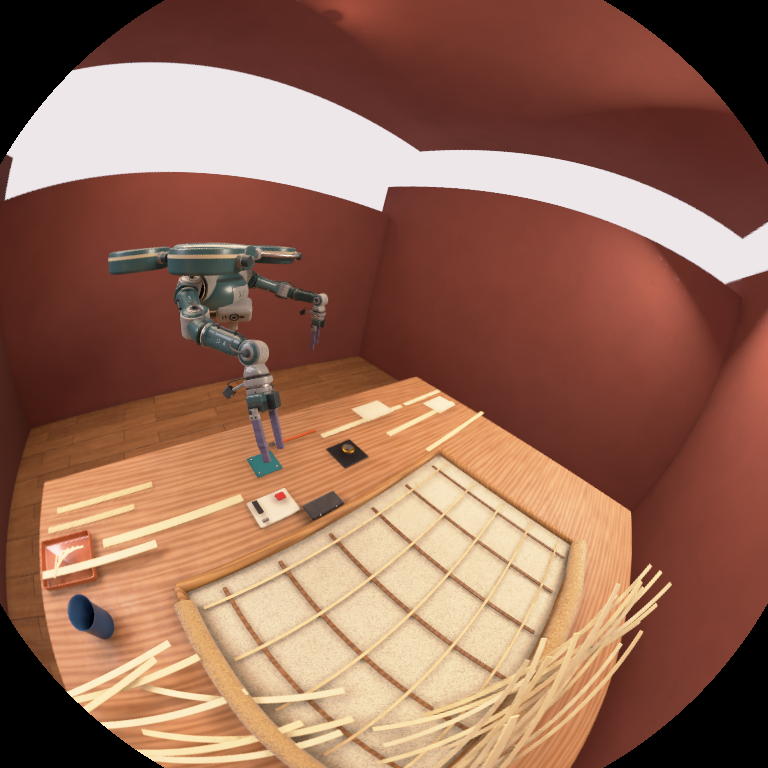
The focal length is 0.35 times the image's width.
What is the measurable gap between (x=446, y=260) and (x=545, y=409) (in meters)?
1.79

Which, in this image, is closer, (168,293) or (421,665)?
(421,665)

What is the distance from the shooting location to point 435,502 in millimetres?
838

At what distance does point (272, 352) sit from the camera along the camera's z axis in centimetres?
273.9

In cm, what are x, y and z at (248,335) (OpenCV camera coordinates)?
(-137.2, -49.1, 243.1)

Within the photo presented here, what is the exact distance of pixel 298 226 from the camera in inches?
87.32

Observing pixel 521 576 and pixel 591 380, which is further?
pixel 591 380

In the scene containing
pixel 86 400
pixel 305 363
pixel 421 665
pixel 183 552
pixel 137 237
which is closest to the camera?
pixel 421 665

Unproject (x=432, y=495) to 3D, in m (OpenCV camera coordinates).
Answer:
(0.169, 0.389, 0.865)

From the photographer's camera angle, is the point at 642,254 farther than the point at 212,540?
Yes

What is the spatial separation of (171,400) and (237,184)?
2022 mm

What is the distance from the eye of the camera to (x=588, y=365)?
180.2cm

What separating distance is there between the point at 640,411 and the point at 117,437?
14.079 feet

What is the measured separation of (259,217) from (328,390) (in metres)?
1.88

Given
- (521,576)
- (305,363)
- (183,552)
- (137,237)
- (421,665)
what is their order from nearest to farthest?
1. (421,665)
2. (183,552)
3. (521,576)
4. (137,237)
5. (305,363)

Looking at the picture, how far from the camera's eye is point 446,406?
4.865 feet

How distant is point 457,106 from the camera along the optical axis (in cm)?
146.2

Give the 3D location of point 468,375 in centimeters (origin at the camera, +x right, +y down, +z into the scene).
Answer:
(87.4, -8.8, 266.4)

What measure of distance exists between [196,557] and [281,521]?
0.912 ft

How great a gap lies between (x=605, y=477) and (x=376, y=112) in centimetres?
445.1

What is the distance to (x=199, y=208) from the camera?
1.47m

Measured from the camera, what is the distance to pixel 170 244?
4.770 ft

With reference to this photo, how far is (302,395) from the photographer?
2.57 metres
